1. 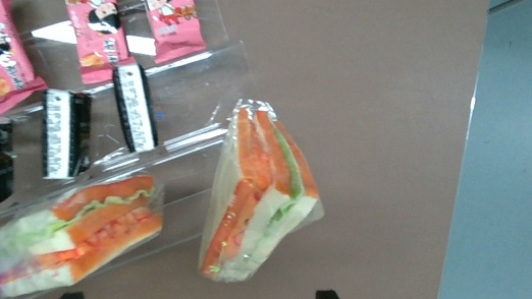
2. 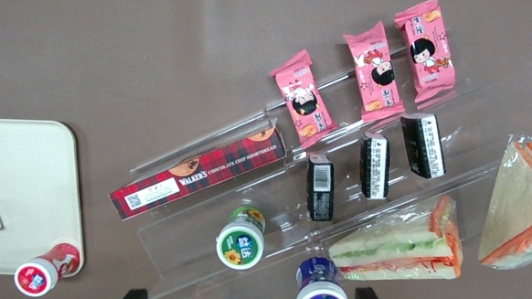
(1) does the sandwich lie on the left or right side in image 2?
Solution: right
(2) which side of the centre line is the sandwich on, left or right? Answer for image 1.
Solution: left
